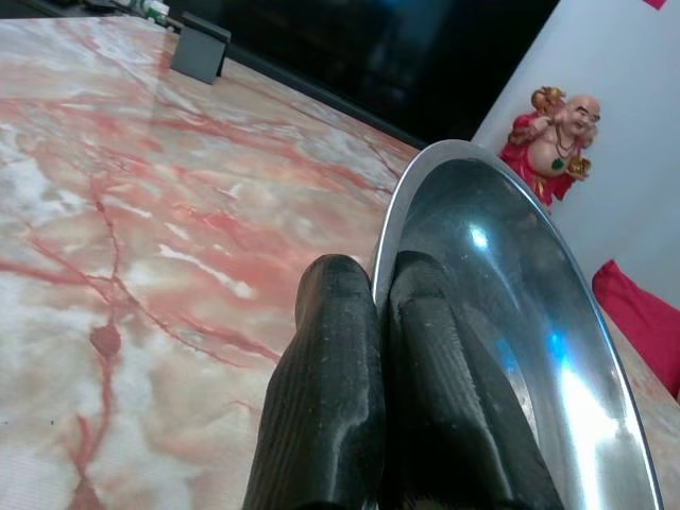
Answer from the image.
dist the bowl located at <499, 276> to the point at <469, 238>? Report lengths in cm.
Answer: 3 centimetres
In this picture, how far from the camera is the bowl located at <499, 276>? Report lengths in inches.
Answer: 8 inches
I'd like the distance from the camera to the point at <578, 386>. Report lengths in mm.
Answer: 213 millimetres
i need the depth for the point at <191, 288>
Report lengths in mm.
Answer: 279 millimetres
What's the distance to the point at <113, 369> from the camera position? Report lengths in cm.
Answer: 21 centimetres
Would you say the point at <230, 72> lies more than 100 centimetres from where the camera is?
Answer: no
